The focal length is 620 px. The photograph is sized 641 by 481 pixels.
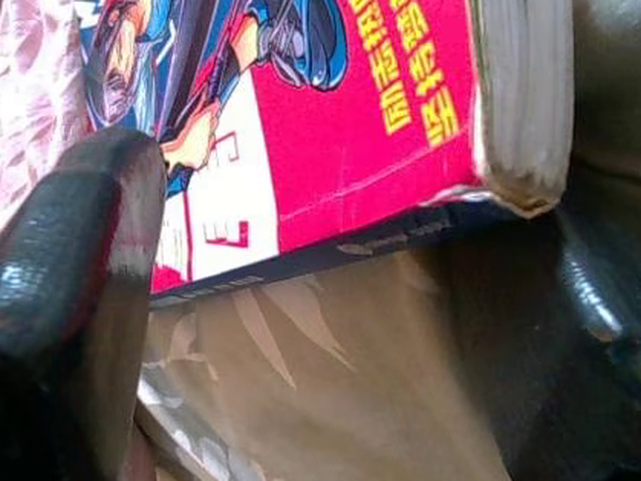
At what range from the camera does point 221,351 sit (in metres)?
0.160

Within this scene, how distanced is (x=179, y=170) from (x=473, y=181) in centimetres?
9.1

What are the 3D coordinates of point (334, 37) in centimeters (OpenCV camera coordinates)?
(0.2, -2.7, 8.1)

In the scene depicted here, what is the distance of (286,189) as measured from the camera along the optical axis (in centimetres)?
9.3

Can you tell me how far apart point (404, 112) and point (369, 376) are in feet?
0.213

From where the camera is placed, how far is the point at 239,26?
0.373ft

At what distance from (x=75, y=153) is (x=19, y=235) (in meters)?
0.017

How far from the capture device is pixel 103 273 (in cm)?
6.0

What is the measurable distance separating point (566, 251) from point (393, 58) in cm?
2.8

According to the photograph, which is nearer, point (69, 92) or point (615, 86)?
point (615, 86)

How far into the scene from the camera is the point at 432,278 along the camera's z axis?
0.313 ft

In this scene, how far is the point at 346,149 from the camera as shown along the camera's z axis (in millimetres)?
77

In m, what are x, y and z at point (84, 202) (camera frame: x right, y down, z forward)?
(-0.025, -0.004, 0.064)

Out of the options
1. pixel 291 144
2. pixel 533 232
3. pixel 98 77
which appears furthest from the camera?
pixel 98 77

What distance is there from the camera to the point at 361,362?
11.8 cm

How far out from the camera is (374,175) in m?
0.071

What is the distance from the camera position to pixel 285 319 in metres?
0.132

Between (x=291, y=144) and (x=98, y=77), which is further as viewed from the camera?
(x=98, y=77)

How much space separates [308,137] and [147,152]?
0.075 feet

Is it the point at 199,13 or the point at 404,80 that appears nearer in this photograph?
the point at 404,80

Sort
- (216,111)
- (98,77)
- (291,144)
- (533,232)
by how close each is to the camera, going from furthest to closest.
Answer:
1. (98,77)
2. (216,111)
3. (291,144)
4. (533,232)

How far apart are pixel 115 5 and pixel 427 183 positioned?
7.09 inches

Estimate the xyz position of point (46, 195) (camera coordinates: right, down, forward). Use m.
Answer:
(-0.030, -0.005, 0.065)
